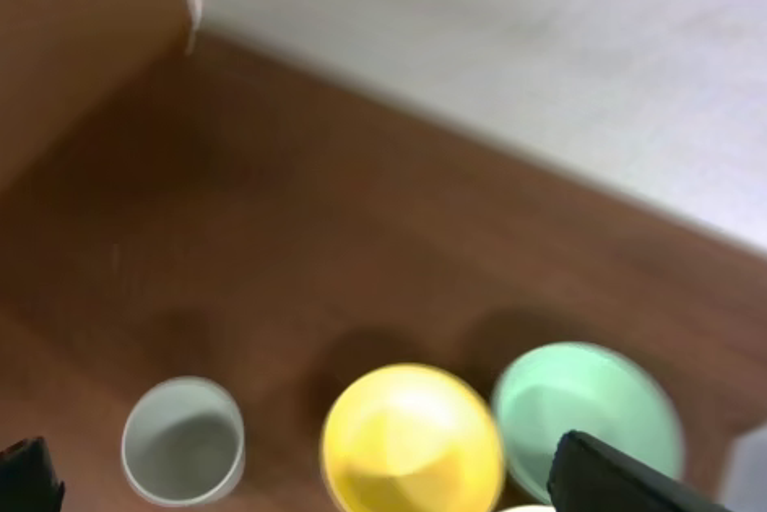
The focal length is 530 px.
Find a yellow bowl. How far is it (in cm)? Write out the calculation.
Position in the image: (411, 454)
Edges: (322, 455), (502, 455)
Apparent span = 502 - 322 = 180 px
Physical span ~ 12.2 cm
Depth = focal length * physical span / apparent span = 530 * 12.2 / 180 = 35.9 cm
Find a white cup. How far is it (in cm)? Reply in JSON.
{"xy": [184, 428], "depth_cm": 39.7}
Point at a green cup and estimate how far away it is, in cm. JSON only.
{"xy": [574, 387], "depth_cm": 41.5}
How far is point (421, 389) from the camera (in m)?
0.394
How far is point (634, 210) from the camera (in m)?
0.500
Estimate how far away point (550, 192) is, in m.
0.516
